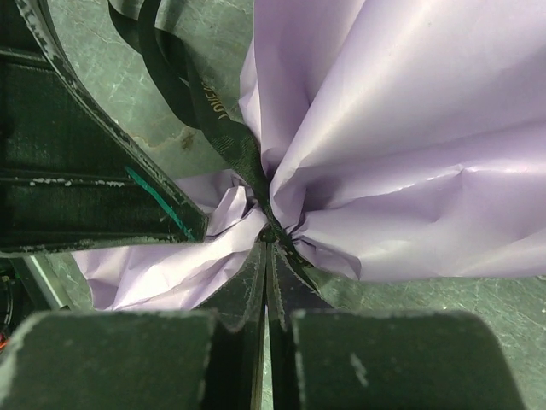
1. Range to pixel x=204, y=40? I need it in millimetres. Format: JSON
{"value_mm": 228}
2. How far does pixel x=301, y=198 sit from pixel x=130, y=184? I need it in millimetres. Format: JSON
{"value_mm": 66}
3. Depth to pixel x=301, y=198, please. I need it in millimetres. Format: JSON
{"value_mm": 135}
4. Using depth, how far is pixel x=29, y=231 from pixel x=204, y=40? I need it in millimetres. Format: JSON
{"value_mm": 173}
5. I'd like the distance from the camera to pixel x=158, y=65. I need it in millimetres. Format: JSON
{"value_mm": 222}
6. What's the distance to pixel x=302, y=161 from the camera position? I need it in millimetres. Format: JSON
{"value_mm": 112}
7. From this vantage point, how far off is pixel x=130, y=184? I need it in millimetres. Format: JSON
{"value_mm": 125}
